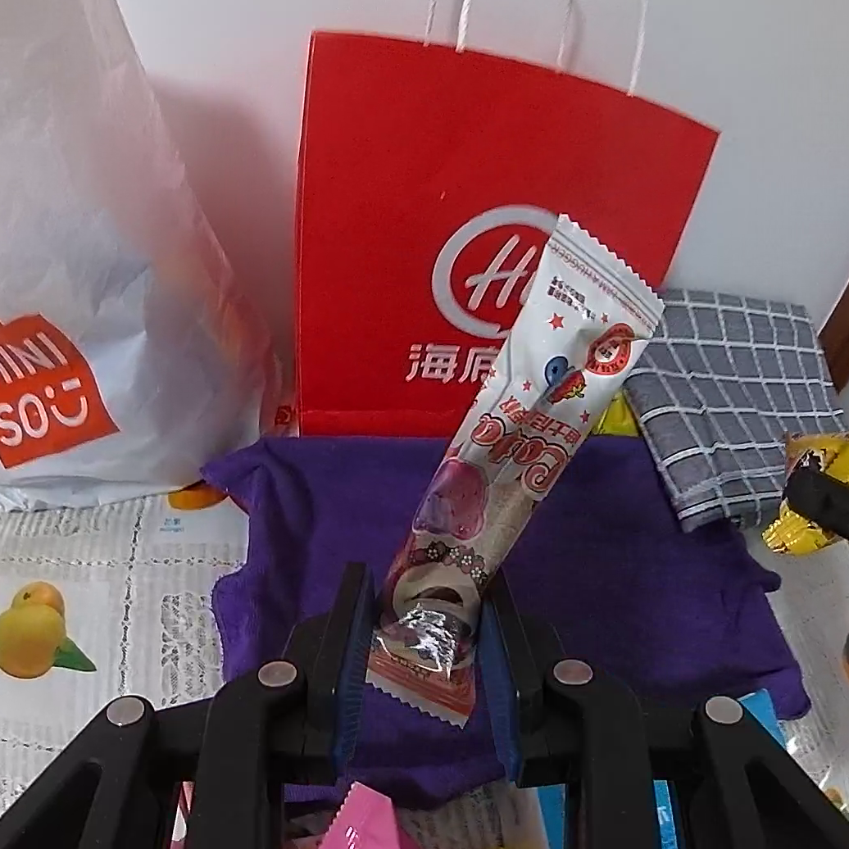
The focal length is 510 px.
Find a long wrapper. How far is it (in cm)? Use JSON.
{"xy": [587, 318], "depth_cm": 9.5}
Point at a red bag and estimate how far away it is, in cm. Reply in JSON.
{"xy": [441, 163], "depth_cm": 20.6}
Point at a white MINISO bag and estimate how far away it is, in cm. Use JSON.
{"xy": [36, 281], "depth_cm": 15.9}
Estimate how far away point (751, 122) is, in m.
0.30
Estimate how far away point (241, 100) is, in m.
0.24
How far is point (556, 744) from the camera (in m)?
0.06
